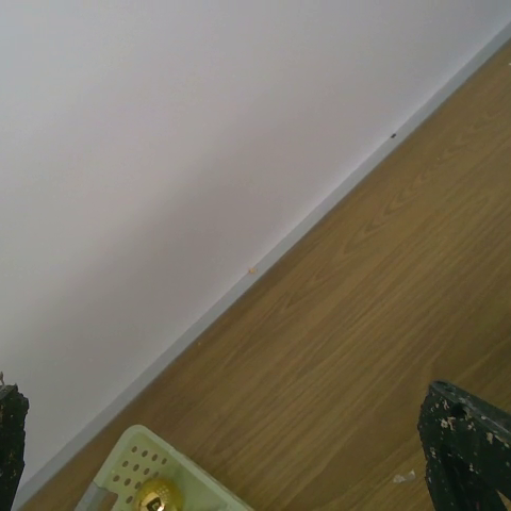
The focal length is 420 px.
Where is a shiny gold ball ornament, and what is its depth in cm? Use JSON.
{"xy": [159, 494], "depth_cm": 39.4}
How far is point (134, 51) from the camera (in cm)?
35.4
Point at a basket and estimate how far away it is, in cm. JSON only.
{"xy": [142, 457], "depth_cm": 40.7}
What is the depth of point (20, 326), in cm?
43.2
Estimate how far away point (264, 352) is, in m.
0.467
